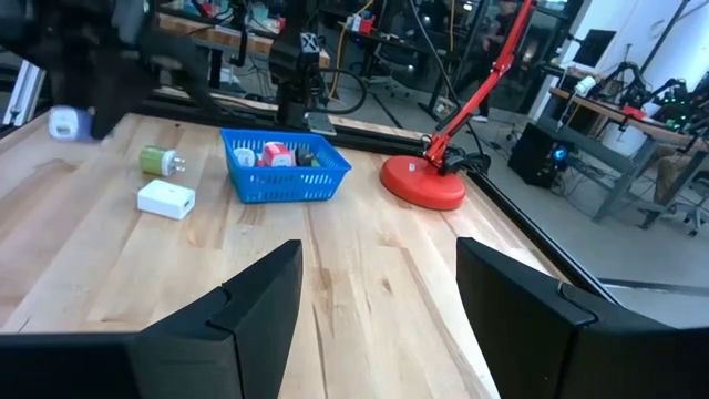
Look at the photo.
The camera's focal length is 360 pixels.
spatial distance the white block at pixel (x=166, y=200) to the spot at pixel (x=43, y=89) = 13.6 inches.
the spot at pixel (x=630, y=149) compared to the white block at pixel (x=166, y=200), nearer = The white block at pixel (x=166, y=200).
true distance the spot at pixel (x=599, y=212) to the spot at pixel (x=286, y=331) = 137.7 inches.
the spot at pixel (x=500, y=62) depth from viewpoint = 25.1 inches.
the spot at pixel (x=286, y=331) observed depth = 3.5 inches.
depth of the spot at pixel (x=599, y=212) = 115.2 inches.
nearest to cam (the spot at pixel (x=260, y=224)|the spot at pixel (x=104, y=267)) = The spot at pixel (x=104, y=267).
